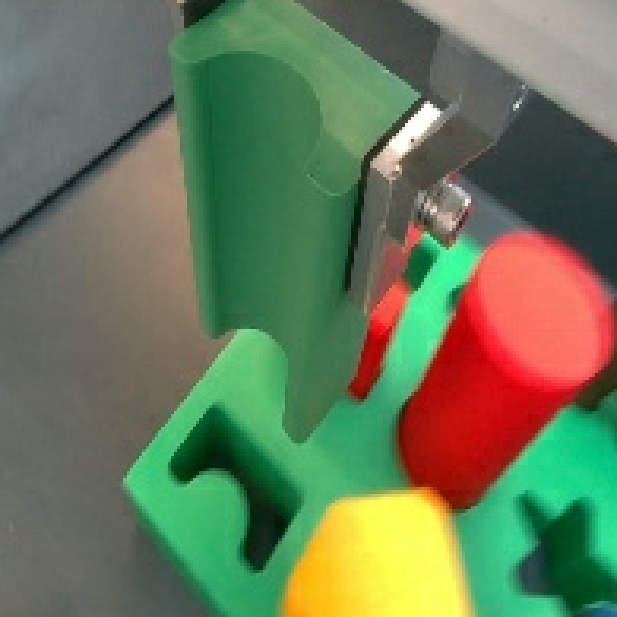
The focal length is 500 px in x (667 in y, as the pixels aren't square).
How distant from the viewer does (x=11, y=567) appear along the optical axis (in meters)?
0.261

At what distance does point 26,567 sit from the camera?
26.2cm

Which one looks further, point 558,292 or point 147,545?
point 147,545

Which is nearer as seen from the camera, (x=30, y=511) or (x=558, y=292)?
(x=558, y=292)

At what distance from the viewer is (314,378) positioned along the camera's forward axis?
6.32 inches

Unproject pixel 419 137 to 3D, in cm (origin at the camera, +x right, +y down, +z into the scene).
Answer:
(2.4, -2.8, 10.7)

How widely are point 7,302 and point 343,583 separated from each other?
0.277 meters

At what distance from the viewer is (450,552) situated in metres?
0.197

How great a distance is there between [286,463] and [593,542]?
0.156 metres

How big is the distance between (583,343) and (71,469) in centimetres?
27.0

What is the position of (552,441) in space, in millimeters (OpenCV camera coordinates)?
(133, 54, 283)

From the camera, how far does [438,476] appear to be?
0.794ft

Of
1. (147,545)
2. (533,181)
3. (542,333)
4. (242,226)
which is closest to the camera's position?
(242,226)

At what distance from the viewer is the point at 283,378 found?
27.7 centimetres

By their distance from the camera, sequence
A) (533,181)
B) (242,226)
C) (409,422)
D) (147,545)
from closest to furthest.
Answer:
1. (242,226)
2. (409,422)
3. (147,545)
4. (533,181)

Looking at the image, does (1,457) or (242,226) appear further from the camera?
(1,457)

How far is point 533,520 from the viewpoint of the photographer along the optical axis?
0.275 m

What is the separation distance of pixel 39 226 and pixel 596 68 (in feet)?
1.256

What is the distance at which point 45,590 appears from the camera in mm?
259

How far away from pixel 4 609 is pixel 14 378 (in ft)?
0.349

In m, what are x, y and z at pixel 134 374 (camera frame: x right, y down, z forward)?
(-0.115, 0.033, 0.319)

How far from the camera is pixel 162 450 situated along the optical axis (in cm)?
25.0

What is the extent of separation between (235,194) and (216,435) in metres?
0.156
